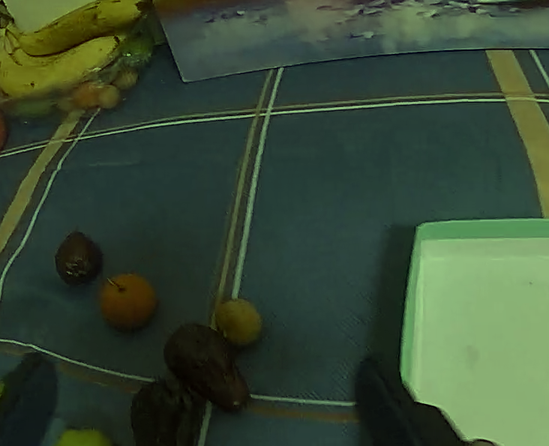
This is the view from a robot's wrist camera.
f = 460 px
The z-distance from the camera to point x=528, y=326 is 0.216 meters.
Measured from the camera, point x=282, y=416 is 0.224 meters away.
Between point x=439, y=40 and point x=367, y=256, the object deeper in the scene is point x=439, y=40.
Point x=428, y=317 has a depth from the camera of 0.236 meters.
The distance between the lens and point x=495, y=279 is 0.237 meters.
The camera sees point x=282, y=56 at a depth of 0.405 meters.
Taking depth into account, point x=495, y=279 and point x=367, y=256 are 0.077 meters apart.
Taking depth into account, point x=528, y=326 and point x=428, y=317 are 0.058 meters apart.
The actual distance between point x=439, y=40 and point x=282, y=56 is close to 0.144 meters.
